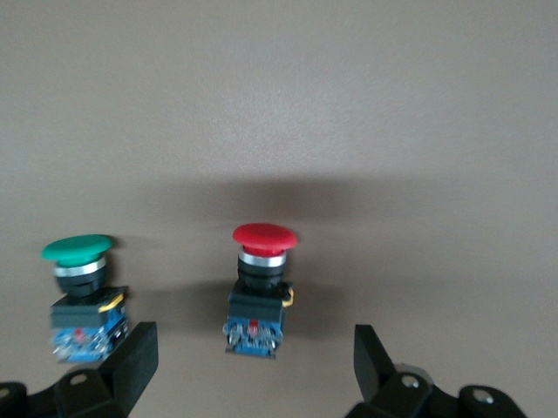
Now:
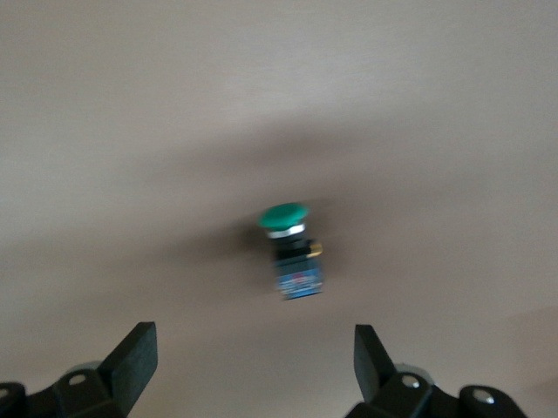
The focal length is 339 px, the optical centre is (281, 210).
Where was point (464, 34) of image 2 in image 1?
[336, 79]
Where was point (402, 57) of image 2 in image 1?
[258, 88]
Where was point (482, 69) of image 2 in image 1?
[354, 126]
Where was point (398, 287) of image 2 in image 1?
[215, 378]
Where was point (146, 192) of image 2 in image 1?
out of view
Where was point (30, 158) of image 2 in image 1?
out of view
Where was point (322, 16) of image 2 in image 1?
[168, 16]
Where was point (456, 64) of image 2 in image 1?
[322, 113]
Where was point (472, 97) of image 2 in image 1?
[338, 158]
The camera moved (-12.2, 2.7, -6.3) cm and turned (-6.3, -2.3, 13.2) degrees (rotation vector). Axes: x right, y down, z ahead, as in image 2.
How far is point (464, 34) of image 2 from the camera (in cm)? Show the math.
Match in image 1: (336, 79)
Lens distortion: small
Corrected for the turn = (336, 79) rotated by (6.3, 2.3, -13.2) degrees = (315, 22)
Shift in x = 315 - 464 = -149 px
Pixels from centre = 315 - 281 = 34 px
Depth = (focal length * move right - pixels from centre * move ahead) / shift = (339 * (-12.2) - 34 * (-6.3)) / (-149) = (-4135.8 - (-214.2)) / (-149) = -3921.6 / (-149) = 26.3 cm
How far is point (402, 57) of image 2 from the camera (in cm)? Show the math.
Match in image 1: (258, 88)
Lens distortion: small
Corrected for the turn = (258, 88) rotated by (6.3, 2.3, -13.2) degrees = (238, 52)
Shift in x = 238 - 402 = -164 px
Pixels from centre = 238 - 281 = -43 px
Depth = (focal length * move right - pixels from centre * move ahead) / shift = (339 * (-12.2) - (-43) * (-6.3)) / (-164) = (-4135.8 - 270.9) / (-164) = -4406.7 / (-164) = 26.9 cm
